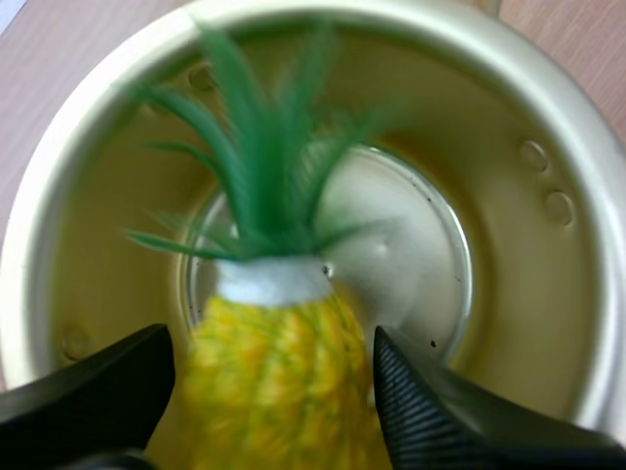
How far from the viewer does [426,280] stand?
15.1 cm

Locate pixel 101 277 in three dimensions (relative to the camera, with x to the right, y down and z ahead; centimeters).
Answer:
(-7.0, 1.3, 12.4)

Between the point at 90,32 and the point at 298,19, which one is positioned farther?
the point at 90,32

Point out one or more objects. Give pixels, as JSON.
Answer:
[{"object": "pineapple", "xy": [280, 382]}]

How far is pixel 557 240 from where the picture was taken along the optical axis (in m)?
0.102

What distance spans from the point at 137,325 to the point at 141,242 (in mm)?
31

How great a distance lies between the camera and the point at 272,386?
3.62 inches

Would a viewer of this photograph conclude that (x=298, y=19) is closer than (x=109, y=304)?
Yes

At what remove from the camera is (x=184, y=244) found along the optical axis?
0.159 metres

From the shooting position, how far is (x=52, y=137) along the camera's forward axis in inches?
4.06

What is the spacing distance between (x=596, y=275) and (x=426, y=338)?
71 mm

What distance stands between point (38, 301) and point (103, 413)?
0.136 ft

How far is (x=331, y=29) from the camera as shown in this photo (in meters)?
0.101

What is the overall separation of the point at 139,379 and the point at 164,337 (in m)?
0.018

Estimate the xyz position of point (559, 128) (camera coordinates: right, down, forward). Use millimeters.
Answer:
(57, -25, 88)

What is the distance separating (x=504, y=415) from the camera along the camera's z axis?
6.3 centimetres

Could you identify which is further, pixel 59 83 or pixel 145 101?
pixel 59 83

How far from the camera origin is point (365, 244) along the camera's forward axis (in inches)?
6.11
